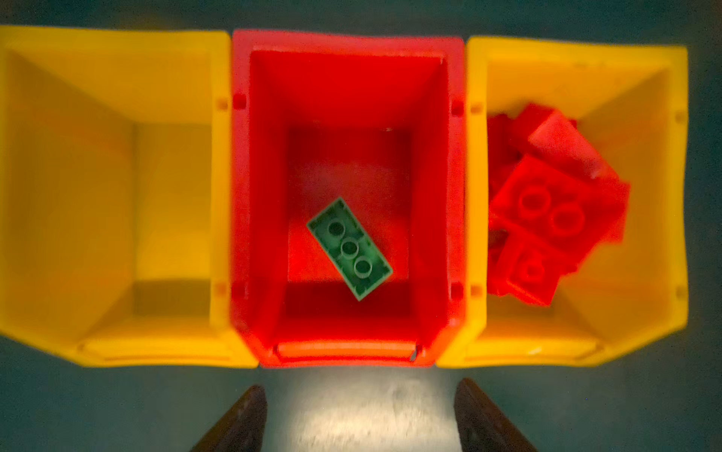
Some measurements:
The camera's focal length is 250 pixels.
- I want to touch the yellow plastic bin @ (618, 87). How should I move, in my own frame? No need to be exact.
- Right: 15 cm, then up: 10 cm, then forward: 10 cm.
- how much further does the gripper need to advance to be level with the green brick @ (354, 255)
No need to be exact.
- 10 cm.
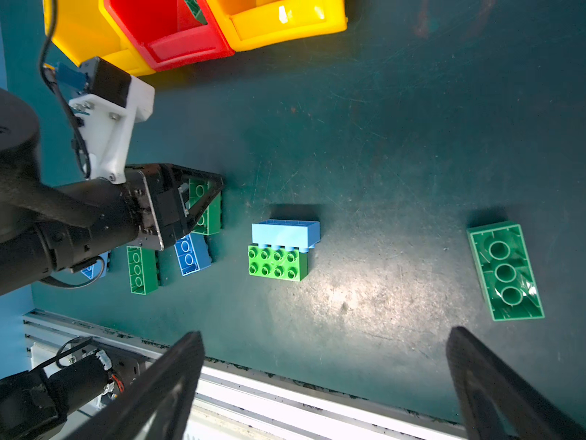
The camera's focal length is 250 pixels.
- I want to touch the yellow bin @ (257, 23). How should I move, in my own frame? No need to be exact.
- Left: 5 cm, then up: 12 cm, then forward: 21 cm.
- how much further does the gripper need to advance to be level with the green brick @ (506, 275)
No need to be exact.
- 7 cm.
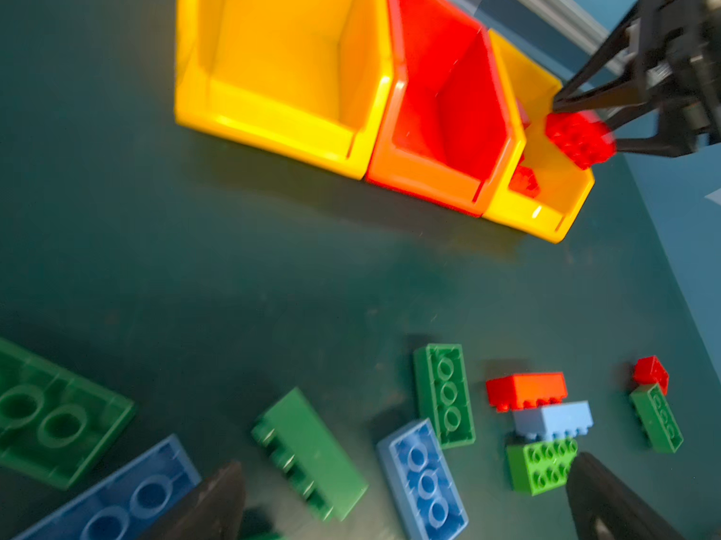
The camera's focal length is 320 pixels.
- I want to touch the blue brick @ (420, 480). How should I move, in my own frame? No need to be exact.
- Right: 1 cm, then down: 10 cm, then forward: 6 cm.
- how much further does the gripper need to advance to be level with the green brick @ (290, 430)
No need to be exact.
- 5 cm.
